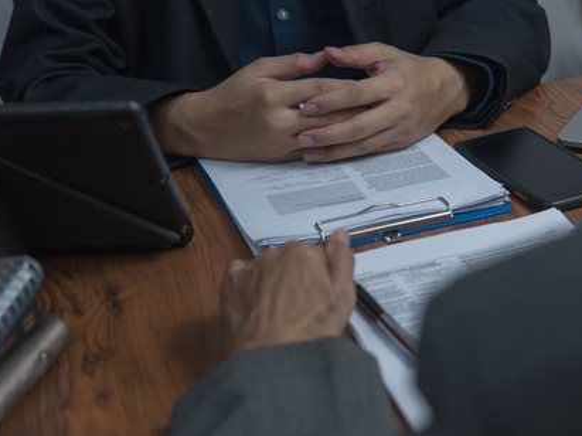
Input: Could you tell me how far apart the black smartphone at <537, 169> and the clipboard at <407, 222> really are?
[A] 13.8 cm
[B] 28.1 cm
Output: [A]
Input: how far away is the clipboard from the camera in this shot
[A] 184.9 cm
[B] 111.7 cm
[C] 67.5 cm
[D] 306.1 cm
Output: [B]
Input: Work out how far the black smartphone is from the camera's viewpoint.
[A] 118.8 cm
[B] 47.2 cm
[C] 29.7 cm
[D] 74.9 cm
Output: [A]
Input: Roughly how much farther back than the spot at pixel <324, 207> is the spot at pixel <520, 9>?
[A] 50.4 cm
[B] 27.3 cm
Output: [B]
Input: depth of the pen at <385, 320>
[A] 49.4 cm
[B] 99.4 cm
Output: [B]
